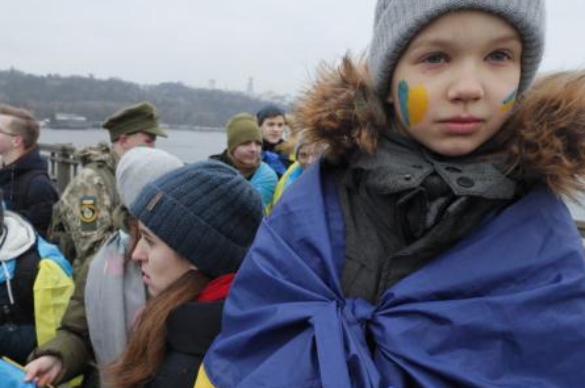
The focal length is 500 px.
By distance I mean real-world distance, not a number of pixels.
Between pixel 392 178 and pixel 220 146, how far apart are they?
17.1ft

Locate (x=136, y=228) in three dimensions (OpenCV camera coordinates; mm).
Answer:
(-603, 131, 1869)

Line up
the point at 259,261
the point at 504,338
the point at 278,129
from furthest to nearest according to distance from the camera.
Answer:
the point at 278,129 > the point at 259,261 > the point at 504,338

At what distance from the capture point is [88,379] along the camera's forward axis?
228 centimetres

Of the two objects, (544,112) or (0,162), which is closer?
(544,112)

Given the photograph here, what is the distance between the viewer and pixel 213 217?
5.25 ft

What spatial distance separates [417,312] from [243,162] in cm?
427

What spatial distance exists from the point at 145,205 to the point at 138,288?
55cm

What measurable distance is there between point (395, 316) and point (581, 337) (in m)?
0.33

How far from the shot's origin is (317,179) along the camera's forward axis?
1.26 meters

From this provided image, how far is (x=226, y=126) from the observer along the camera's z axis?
522cm

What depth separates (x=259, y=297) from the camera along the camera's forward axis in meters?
1.12

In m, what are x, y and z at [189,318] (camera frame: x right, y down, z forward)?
(-0.29, 0.35, 1.37)

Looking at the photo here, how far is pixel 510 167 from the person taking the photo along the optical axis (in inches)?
44.8

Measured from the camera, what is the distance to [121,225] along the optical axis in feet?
7.70

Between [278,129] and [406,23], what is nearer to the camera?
[406,23]

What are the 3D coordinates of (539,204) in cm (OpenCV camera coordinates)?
(50, 3, 111)

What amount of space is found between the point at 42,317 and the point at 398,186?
211 cm

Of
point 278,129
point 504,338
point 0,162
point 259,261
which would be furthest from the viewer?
point 278,129

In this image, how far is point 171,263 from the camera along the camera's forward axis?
5.21ft

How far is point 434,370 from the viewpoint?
924 mm

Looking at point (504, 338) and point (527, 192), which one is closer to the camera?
point (504, 338)

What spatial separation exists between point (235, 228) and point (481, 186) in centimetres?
81
